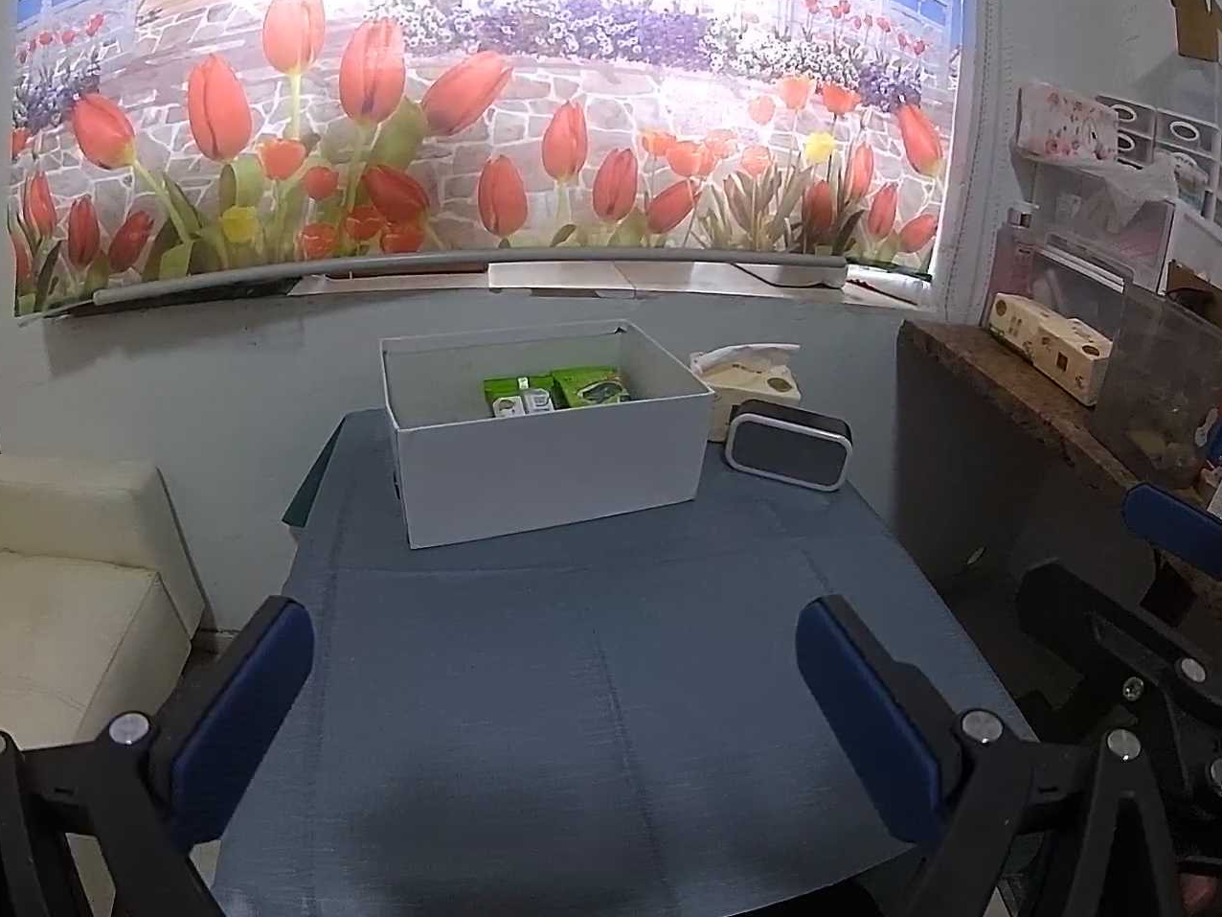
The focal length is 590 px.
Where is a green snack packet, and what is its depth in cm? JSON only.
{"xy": [581, 387], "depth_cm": 66.1}
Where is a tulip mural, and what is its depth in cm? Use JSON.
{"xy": [464, 76], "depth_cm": 58.8}
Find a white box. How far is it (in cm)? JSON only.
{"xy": [475, 474], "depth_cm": 47.7}
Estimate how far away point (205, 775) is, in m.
0.063
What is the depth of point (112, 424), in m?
0.751
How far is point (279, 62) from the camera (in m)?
0.526
